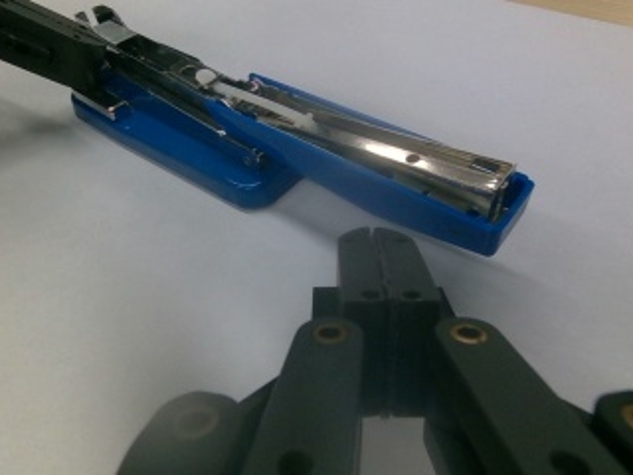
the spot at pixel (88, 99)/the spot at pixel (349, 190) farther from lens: spot at pixel (88, 99)
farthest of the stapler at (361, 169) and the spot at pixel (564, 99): spot at pixel (564, 99)
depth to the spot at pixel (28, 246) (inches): 6.4
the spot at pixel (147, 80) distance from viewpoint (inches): 7.3
